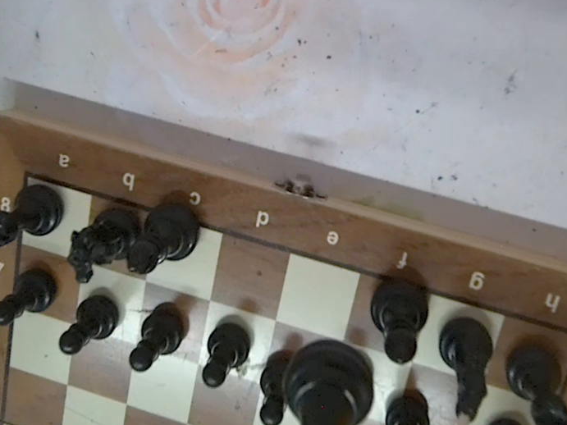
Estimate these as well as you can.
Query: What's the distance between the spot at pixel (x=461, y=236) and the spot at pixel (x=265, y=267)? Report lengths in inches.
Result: 2.8 inches.
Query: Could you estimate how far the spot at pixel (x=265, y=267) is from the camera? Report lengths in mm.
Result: 202 millimeters.
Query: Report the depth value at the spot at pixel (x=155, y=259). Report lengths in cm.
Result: 17.8 centimeters.
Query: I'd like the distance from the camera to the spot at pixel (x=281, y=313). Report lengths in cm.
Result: 20.6 centimeters.
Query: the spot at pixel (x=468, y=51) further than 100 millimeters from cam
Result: Yes.
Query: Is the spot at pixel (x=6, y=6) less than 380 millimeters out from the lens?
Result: Yes.
